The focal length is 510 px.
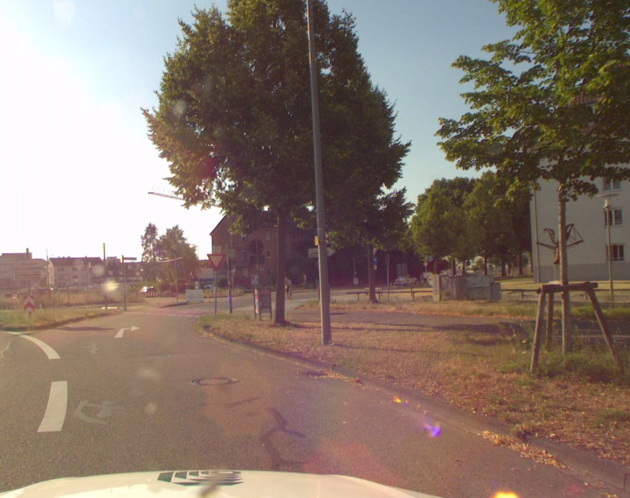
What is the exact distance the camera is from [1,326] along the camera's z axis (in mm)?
18409

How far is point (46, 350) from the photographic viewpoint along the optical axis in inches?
451

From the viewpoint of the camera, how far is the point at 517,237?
8284 cm

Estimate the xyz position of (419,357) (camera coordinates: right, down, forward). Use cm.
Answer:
(163, 184, 926)

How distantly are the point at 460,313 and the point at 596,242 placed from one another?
104ft

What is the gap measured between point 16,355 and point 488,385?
9.62 metres

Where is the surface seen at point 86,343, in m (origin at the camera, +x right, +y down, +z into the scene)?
(-6.32, 2.57, 12.93)

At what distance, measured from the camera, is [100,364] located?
9.37 metres

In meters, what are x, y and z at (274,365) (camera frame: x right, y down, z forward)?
(-0.82, 2.10, 9.26)

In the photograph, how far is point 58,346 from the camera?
40.7 ft

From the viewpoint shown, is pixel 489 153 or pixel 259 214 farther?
pixel 259 214

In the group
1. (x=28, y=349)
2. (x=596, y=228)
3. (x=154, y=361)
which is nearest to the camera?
(x=154, y=361)

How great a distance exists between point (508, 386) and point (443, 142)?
137 inches

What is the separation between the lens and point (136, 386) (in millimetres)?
7180

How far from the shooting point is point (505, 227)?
80.5m

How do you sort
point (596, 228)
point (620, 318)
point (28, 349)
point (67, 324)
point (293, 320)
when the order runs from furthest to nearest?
point (596, 228) → point (67, 324) → point (293, 320) → point (620, 318) → point (28, 349)

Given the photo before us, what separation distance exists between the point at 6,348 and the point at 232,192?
355 inches

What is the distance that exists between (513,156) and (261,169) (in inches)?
254

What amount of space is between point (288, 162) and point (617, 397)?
8856 mm

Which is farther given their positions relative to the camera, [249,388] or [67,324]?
[67,324]

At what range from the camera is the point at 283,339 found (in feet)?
41.4

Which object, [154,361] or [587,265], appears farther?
[587,265]

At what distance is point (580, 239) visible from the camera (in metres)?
46.5
